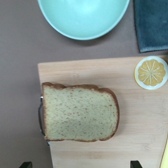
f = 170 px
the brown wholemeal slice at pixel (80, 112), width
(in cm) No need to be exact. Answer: 14 cm
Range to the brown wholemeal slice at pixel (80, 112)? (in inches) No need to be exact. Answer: 12 in
